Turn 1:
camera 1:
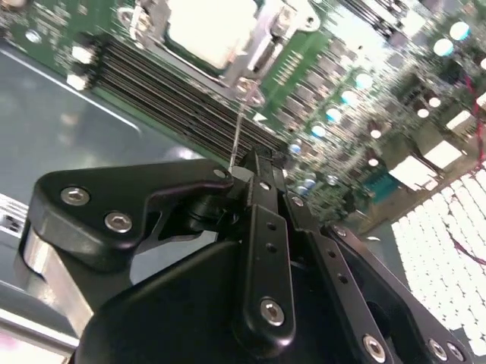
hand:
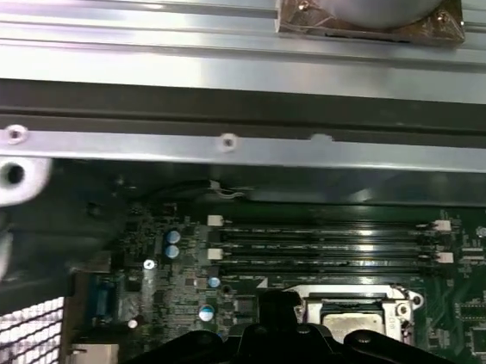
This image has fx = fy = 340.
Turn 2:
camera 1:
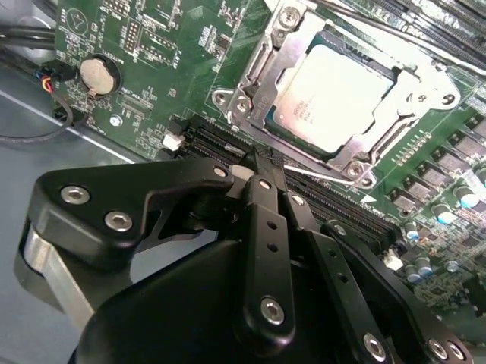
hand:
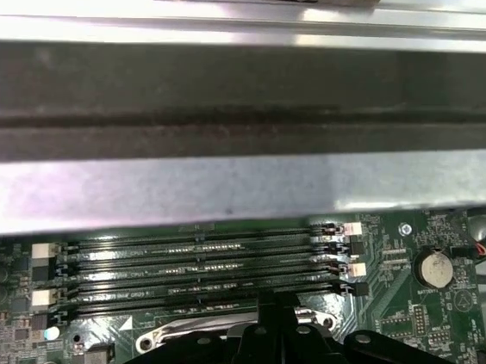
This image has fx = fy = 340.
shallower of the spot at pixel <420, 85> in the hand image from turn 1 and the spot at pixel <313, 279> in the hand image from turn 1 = spot at pixel <313, 279> in the hand image from turn 1
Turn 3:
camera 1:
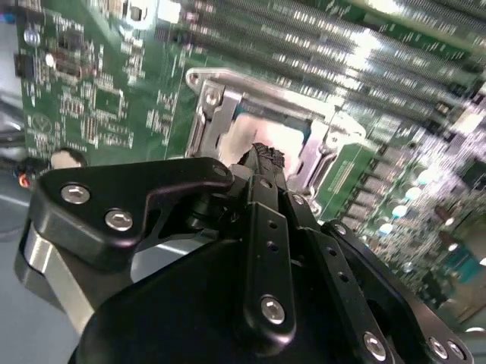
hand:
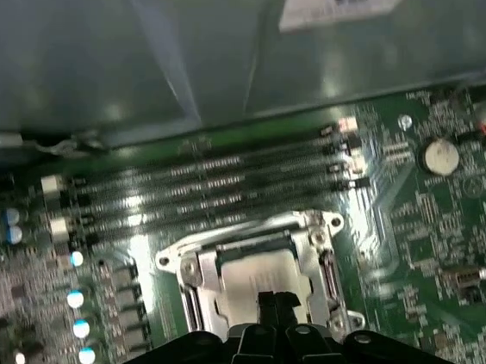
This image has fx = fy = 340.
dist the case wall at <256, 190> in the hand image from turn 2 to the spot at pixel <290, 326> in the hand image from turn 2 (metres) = 0.096
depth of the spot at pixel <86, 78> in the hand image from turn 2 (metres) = 0.033
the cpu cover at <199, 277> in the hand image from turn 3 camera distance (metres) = 0.177
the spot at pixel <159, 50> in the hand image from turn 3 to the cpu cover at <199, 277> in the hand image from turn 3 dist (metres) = 0.122
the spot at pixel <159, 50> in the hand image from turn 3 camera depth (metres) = 0.087
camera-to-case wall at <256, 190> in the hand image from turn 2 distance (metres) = 0.035
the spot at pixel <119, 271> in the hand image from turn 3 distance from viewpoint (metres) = 0.173
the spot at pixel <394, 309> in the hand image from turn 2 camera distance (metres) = 0.188
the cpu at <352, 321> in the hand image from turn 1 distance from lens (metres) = 0.212
